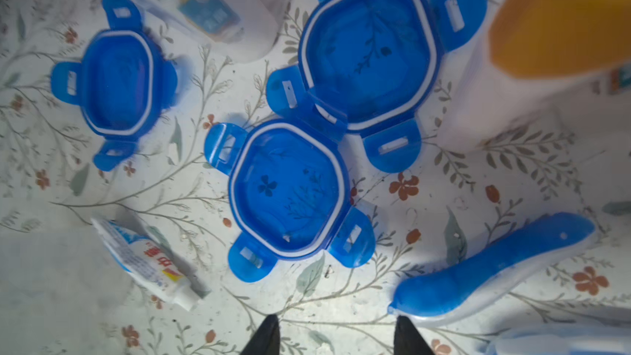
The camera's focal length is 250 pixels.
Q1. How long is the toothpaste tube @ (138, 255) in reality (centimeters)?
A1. About 9.6 cm

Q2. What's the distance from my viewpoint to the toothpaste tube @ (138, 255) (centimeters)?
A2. About 19.1 cm

